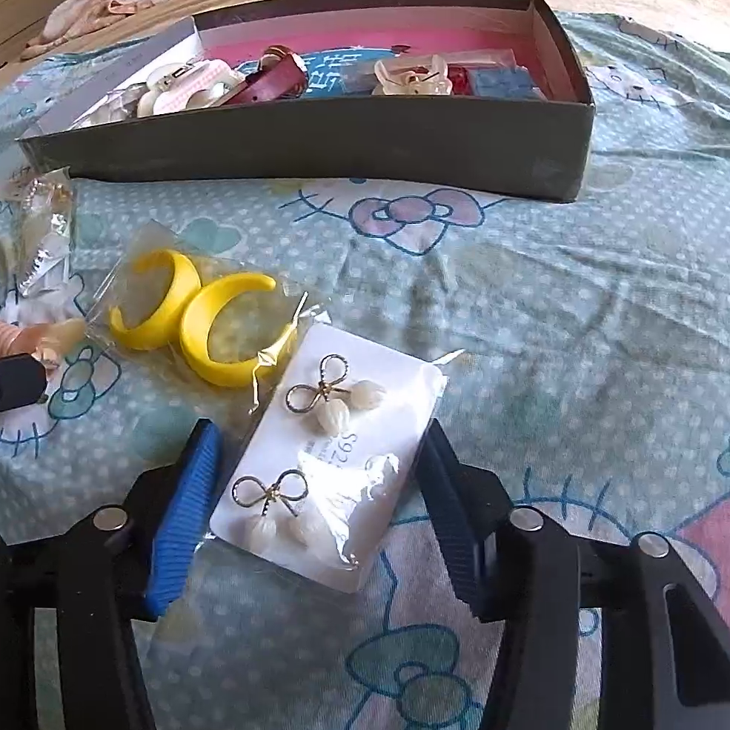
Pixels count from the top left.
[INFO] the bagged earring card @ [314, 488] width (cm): 3.9
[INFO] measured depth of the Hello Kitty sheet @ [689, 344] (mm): 103
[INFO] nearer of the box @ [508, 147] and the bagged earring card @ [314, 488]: bagged earring card
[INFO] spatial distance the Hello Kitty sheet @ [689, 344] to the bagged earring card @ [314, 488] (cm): 11.7
